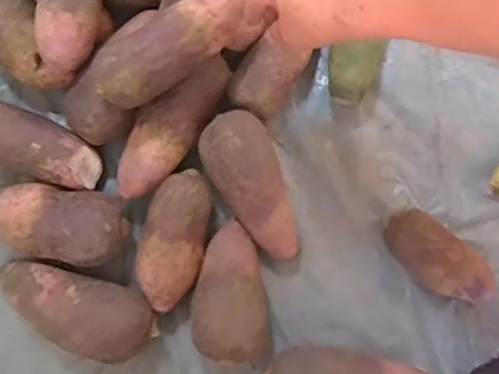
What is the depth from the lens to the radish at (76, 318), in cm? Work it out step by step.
Edge pixels: (0, 283), (155, 328)
Actual size across the view: about 16.8 cm
Size in pixels = sqrt((155 - 0)^2 + (328 - 283)^2) = 161 px
Focal length: about 590 px
Distance from the camera = focal length * actual size / size in pixels = 590 * 16.8 / 161 = 61.6 cm
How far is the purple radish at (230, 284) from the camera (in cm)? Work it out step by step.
Edge pixels: (230, 219), (230, 365)
Actual size across the view: about 14.8 cm
Size in pixels = 365 - 219 = 146 px
Distance from the camera = focal length * actual size / size in pixels = 590 * 14.8 / 146 = 59.8 cm
